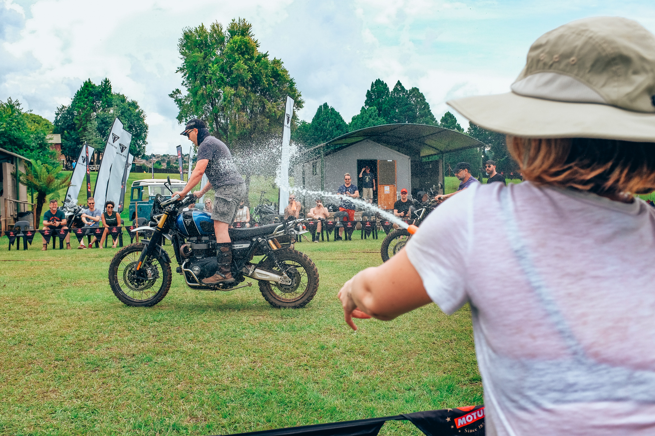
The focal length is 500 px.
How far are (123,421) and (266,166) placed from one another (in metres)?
37.7

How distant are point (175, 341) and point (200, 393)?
1376 mm

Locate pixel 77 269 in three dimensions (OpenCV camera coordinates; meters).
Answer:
(-4.64, 0.96, 9.26)

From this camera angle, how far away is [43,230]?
45.9 ft

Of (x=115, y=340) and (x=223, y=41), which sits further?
(x=223, y=41)

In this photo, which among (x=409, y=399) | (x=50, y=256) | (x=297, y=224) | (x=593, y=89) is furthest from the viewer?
(x=50, y=256)

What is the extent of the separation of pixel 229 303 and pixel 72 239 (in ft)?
43.6

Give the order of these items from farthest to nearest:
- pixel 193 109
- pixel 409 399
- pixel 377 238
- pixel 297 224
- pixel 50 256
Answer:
pixel 193 109, pixel 377 238, pixel 50 256, pixel 297 224, pixel 409 399

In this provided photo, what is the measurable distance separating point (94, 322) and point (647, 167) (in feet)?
18.1

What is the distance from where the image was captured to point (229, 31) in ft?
147

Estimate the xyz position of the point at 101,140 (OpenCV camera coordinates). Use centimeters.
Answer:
(-3217, -1098, 7110)

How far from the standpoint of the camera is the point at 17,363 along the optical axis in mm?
4035

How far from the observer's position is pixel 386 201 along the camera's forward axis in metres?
26.1

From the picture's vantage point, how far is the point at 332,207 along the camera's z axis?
61.2 feet

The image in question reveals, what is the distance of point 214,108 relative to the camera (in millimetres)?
41468

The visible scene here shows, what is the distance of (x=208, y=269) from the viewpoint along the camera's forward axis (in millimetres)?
5635

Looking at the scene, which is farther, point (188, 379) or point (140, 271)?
point (140, 271)

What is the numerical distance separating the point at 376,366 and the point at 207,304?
306cm

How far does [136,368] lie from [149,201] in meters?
18.2

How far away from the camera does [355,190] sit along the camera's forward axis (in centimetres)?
1752

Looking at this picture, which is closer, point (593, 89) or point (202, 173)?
point (593, 89)

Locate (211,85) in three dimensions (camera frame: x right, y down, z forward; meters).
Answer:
(-9.60, -11.01, 41.34)

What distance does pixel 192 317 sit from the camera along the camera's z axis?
558 cm
